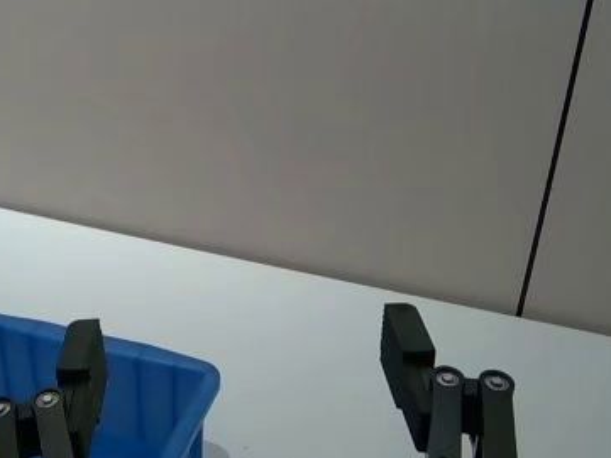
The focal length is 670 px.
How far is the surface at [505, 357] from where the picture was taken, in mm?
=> about 552 mm
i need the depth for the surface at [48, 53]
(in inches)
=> about 23.9 in
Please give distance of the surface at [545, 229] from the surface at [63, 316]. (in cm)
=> about 40.2 cm
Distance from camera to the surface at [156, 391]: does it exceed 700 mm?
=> no
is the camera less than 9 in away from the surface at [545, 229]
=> no
